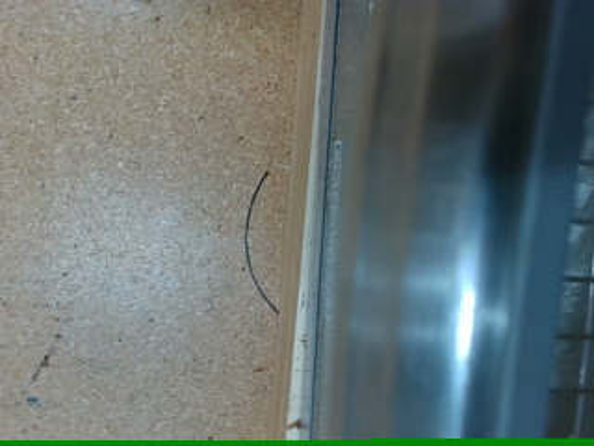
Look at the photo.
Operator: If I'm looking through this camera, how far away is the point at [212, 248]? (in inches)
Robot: About 11.5 in
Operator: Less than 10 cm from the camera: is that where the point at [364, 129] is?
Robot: Nope
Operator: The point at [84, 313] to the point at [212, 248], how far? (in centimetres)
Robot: About 7.1 cm
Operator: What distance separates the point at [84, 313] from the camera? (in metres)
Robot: About 0.286 m
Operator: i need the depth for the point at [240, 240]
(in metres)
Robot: About 0.295 m
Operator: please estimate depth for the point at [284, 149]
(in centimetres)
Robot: About 29.5 cm
